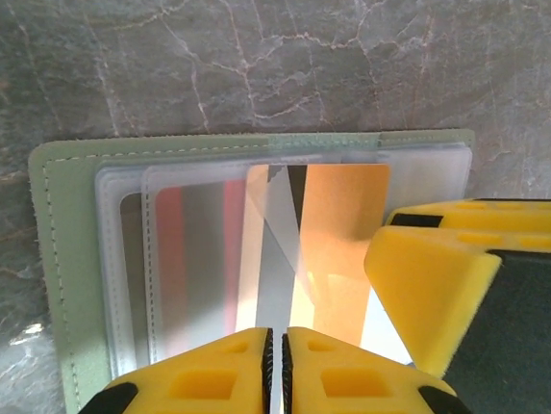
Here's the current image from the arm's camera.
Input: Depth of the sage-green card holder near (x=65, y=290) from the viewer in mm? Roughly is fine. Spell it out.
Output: ninety-two millimetres
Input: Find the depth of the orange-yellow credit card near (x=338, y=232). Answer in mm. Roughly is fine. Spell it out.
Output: one hundred twenty-seven millimetres
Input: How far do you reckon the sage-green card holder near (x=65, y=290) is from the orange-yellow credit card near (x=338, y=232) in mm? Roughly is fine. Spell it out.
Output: eighty-two millimetres
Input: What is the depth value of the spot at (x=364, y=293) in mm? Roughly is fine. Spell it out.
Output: one hundred forty-two millimetres
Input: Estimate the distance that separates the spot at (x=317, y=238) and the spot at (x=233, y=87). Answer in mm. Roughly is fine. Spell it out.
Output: fifty-four millimetres
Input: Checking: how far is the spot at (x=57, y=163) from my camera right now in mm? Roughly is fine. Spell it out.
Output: eighty-three millimetres
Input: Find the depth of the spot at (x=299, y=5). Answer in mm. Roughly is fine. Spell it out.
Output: one hundred three millimetres
